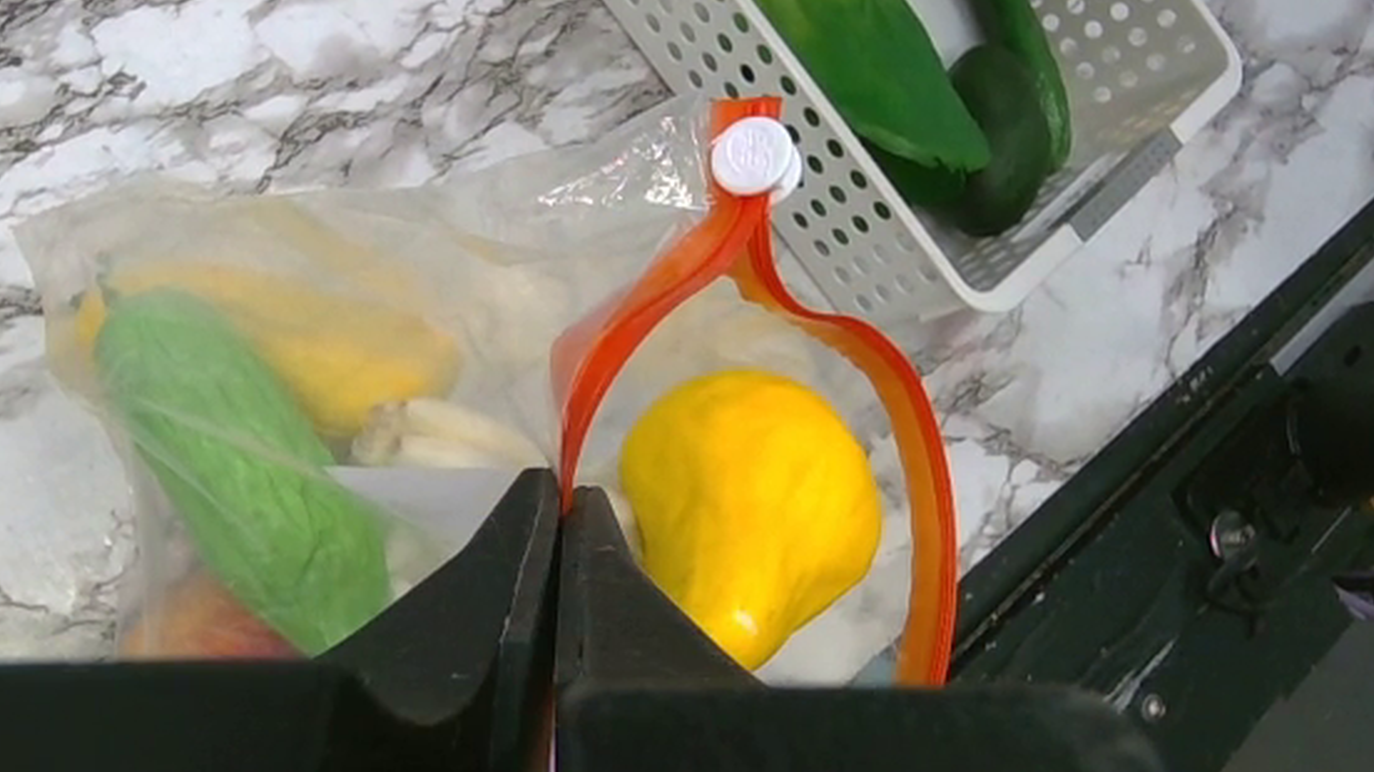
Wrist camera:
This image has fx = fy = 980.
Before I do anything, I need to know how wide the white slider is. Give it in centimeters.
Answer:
1.6 centimetres
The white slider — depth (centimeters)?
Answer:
17.1 centimetres
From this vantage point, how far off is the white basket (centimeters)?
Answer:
43.6 centimetres
